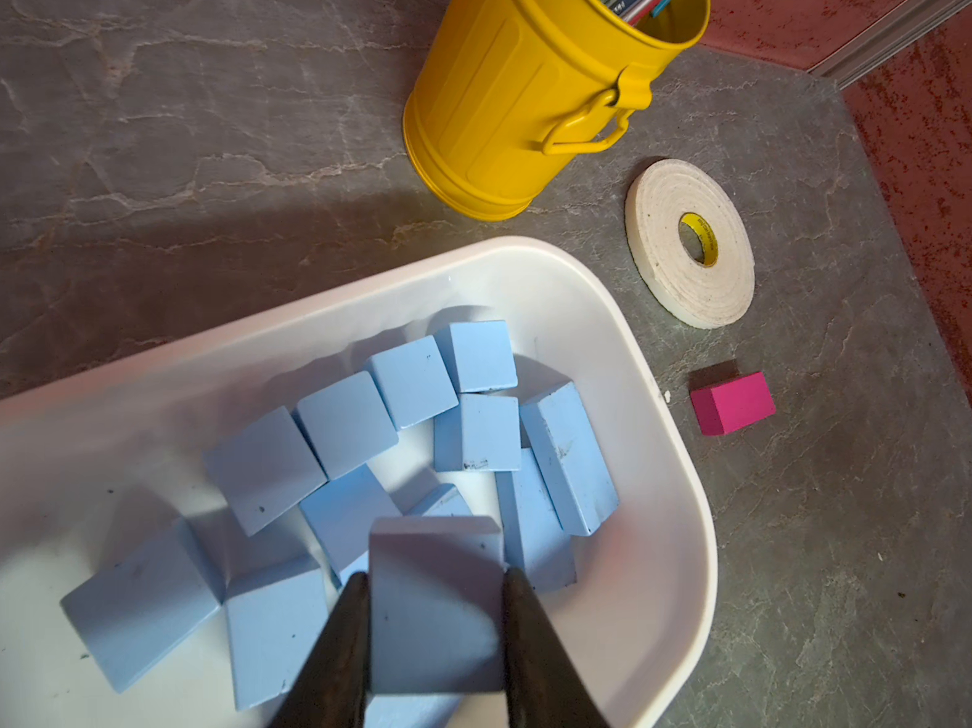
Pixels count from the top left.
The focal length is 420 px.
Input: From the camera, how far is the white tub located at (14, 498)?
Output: Roughly 11.9 centimetres.
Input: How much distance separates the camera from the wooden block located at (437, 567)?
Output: Roughly 8.3 centimetres.
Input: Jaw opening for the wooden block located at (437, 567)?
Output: 2.6 centimetres or so.
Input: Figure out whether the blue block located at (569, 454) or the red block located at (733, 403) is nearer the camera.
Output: The blue block is nearer the lens.
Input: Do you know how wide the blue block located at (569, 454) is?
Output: About 3.0 centimetres, judging by the image.
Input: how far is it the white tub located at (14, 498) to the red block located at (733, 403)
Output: About 34.9 centimetres, straight-line.
